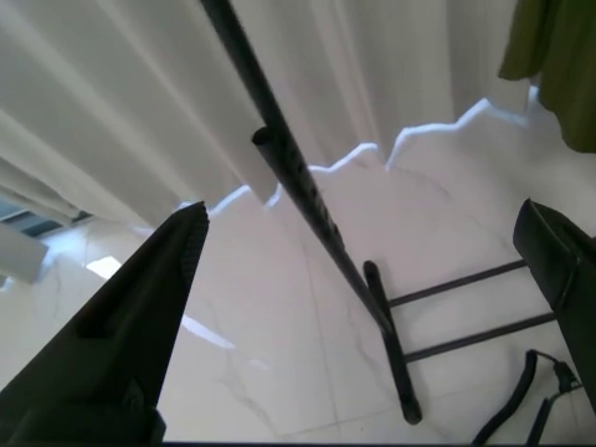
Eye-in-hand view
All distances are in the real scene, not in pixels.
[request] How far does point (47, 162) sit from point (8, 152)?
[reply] 9.8 cm
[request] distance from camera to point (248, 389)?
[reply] 105.3 cm
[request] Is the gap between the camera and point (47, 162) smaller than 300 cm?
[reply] yes
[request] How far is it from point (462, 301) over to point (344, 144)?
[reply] 60.0 cm
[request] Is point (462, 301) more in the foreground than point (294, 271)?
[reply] yes
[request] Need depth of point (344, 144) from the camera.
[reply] 128.0 cm
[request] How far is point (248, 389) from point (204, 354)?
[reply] 17.6 cm
